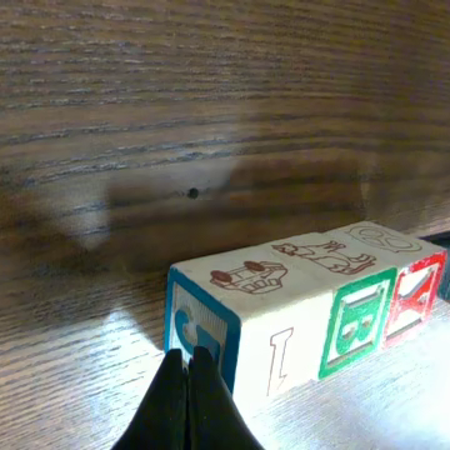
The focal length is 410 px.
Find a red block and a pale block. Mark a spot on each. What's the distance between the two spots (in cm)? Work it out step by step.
Red block: at (416, 296), depth ≈ 12.8 cm
Pale block: at (271, 338), depth ≈ 9.0 cm
Offset across the image ≈ 5.4 cm
Depth offset = 12.8 - 9.0 = 3.8 cm
Distance = sqrt(offset across the image^2 + depth offset^2) = sqrt(5.4^2 + 3.8^2) = 6.6 cm
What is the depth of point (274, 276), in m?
0.103
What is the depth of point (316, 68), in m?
0.117
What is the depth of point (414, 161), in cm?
16.2
